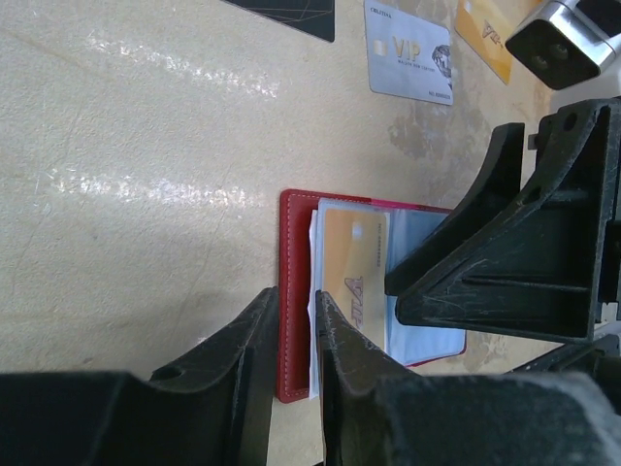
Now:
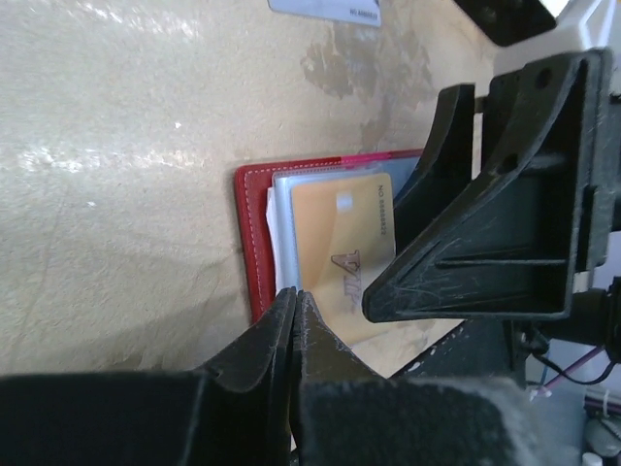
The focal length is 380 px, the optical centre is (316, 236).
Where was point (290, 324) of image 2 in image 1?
on the gripper
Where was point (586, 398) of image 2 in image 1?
out of view
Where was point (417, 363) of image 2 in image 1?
hidden
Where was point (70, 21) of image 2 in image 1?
[247, 96]
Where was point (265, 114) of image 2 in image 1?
[358, 166]
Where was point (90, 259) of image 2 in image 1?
[233, 255]
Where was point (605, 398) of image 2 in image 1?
out of view
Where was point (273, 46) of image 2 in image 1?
[369, 116]
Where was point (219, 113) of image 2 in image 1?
[327, 162]
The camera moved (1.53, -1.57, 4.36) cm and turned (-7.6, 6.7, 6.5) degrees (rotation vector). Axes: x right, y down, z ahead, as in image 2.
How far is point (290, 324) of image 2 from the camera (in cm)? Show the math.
In image 1: it moves with the camera, so can't triangulate
Depth ~ 10.5 cm
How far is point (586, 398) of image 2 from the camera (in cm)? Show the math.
In image 1: out of view, so can't triangulate
Depth ~ 65.0 cm
